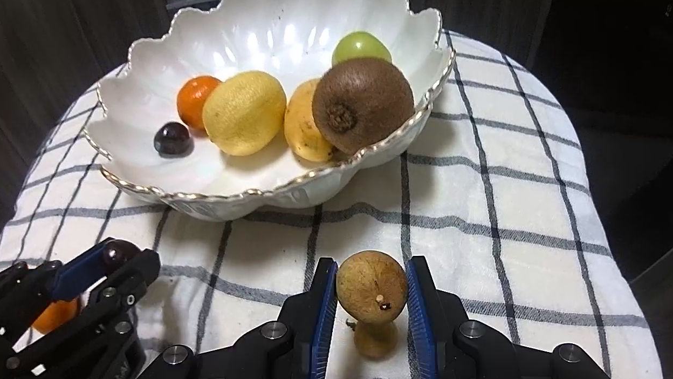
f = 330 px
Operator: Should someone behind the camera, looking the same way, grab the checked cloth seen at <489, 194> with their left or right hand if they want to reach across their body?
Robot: left
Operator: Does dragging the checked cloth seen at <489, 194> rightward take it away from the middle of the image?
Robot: yes
